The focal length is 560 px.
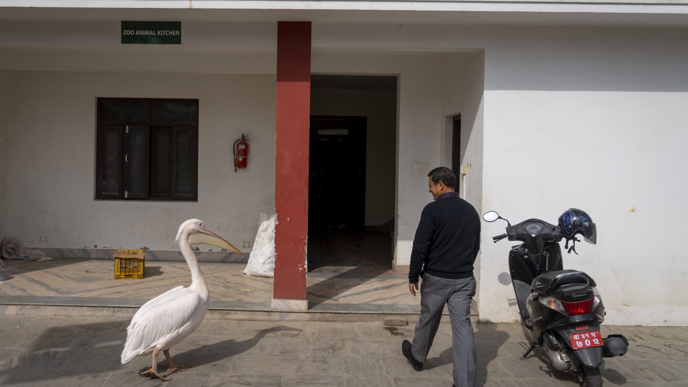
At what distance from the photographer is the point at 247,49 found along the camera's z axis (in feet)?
22.5

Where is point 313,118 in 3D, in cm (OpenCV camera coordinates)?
(-72, -176, 1312)

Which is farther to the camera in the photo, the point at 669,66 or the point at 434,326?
the point at 669,66

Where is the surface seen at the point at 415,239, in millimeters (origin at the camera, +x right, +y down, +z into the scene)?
(584, 370, 4535)

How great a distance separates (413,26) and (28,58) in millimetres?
6062

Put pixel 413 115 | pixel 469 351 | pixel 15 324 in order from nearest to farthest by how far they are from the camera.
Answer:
pixel 469 351, pixel 15 324, pixel 413 115

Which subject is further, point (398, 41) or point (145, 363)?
point (398, 41)

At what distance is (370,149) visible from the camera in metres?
13.2

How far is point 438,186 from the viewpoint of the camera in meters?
4.55

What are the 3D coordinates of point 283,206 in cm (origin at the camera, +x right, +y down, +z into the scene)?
(-68, 15, 632)

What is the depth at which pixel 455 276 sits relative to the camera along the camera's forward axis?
444 centimetres

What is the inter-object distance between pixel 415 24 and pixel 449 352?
143 inches

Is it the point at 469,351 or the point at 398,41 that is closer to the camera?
the point at 469,351

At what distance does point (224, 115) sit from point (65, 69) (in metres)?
2.51

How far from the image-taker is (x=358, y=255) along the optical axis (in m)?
9.98

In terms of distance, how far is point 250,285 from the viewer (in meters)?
7.62

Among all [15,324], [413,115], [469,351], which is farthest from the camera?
[413,115]

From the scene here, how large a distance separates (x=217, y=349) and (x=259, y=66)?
4.75 meters

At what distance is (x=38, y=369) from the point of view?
488 cm

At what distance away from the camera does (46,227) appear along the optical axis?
30.2ft

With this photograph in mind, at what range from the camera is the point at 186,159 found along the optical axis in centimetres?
937

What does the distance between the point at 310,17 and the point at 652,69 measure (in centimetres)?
392

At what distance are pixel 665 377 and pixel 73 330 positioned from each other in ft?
19.0
